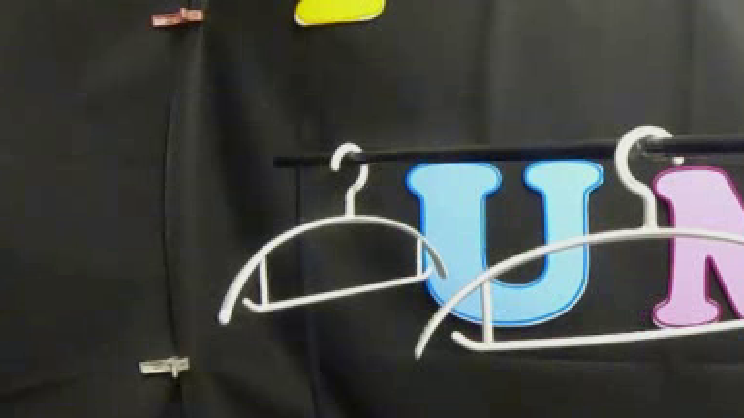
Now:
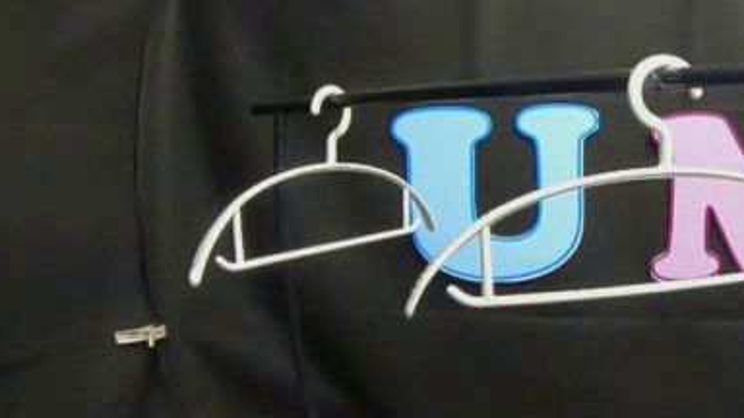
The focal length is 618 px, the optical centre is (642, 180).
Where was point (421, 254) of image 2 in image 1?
[433, 298]
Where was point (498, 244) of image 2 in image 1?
[506, 292]
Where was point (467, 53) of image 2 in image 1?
[479, 108]
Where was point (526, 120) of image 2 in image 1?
[534, 174]
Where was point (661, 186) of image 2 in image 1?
[662, 243]
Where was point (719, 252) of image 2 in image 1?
[719, 300]
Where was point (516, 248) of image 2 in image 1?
[523, 295]
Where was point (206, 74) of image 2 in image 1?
[230, 122]
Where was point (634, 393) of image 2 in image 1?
out of view
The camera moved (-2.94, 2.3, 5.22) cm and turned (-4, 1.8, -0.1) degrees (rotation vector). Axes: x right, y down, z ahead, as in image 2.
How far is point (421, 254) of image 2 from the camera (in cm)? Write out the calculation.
Match in image 1: (433, 298)
Lens distortion: too large to triangulate
Estimated depth: about 98.3 cm
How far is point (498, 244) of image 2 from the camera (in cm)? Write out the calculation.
Match in image 1: (506, 292)
Lens distortion: too large to triangulate
Estimated depth: about 100.1 cm
